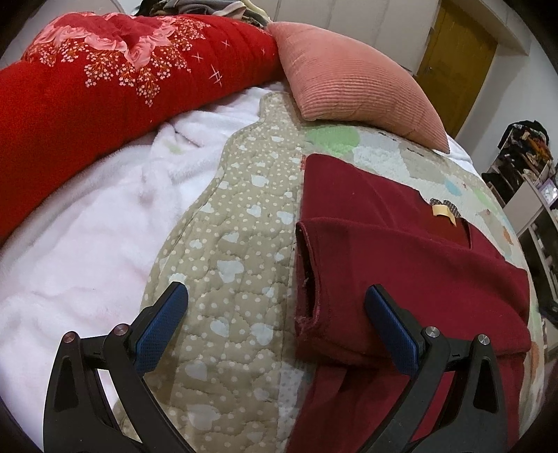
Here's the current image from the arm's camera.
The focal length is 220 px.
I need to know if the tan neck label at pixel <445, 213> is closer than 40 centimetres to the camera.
Yes
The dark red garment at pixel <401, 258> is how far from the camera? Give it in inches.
5.0
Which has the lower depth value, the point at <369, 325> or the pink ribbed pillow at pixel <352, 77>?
point at <369, 325>
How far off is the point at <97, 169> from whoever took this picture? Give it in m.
0.164
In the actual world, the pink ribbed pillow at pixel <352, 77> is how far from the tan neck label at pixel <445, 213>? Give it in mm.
244
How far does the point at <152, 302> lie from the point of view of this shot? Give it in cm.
10.8
